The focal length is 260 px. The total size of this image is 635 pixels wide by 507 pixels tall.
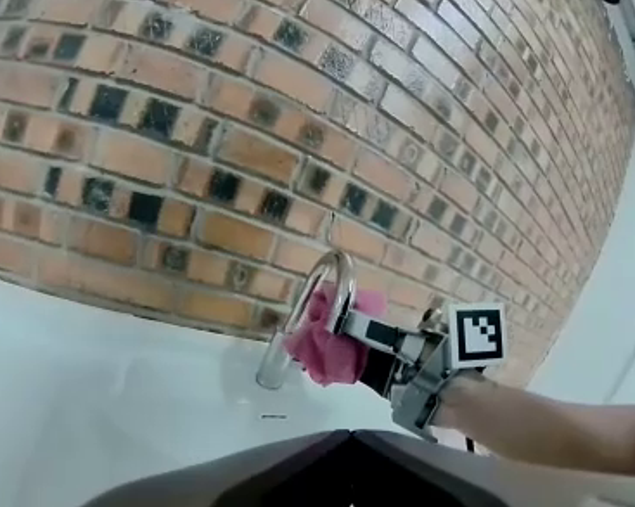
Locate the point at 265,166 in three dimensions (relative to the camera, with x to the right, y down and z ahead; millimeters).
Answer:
(-76, -128, 383)

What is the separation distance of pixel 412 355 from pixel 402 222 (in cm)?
29.8

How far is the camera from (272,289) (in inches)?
17.26

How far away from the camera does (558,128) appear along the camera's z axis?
1.860 feet

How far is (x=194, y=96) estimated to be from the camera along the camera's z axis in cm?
32.6

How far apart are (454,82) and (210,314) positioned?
61.8 centimetres

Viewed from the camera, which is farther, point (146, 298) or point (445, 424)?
point (146, 298)

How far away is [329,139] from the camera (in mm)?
401

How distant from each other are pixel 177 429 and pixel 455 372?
1.140ft

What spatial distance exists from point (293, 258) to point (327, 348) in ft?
0.61

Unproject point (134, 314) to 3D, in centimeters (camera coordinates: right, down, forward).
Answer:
(-29.7, 8.8, 37.1)

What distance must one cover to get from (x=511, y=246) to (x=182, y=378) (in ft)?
2.67

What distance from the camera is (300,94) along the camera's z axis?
14.51 inches

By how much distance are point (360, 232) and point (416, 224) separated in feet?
0.40

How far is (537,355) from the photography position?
92.5 cm

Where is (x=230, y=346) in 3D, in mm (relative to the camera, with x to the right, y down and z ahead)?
(-152, 158, 423)

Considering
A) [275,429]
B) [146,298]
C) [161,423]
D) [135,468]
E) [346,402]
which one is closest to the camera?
[135,468]

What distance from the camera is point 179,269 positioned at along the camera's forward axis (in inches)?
14.95

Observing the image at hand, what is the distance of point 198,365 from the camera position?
0.37m

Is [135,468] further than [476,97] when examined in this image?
No

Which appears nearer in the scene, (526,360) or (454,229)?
(454,229)

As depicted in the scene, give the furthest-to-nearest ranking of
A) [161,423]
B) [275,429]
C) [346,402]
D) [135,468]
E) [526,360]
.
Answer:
[526,360] → [346,402] → [275,429] → [161,423] → [135,468]

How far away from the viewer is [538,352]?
0.92 meters
